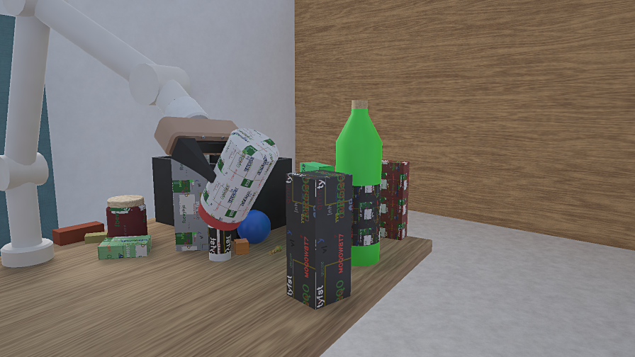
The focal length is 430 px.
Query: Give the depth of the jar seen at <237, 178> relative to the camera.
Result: ~555mm
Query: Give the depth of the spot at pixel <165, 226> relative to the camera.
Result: ~1095mm
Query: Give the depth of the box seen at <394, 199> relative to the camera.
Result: ~977mm
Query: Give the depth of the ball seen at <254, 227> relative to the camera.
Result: ~918mm
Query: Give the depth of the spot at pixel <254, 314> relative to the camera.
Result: ~628mm
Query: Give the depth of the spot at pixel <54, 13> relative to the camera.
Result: ~696mm
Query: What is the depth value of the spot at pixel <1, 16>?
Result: ~2263mm
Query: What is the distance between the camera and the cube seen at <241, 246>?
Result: ~882mm
